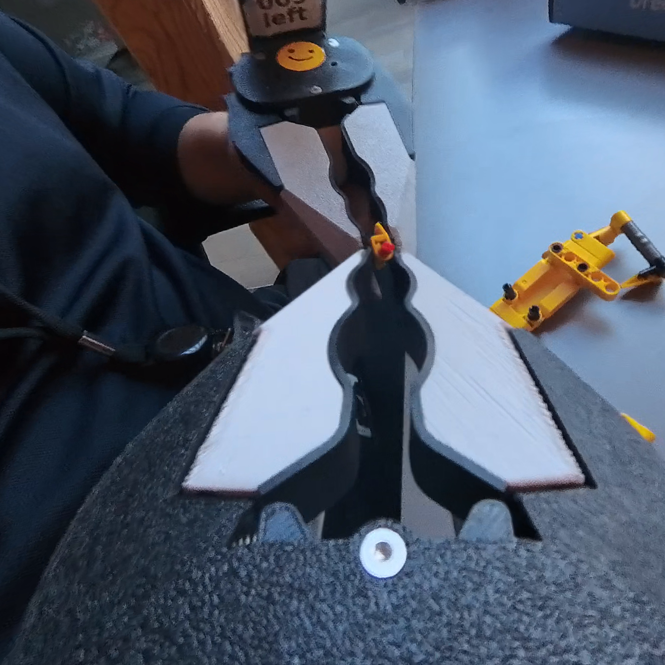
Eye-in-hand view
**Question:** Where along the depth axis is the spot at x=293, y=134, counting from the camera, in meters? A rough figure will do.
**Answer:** 0.19

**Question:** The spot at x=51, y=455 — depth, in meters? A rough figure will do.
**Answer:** 0.20

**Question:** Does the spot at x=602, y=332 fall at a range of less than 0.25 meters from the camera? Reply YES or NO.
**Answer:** YES

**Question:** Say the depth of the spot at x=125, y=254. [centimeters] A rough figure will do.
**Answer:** 26

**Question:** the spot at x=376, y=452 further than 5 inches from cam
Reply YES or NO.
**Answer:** YES

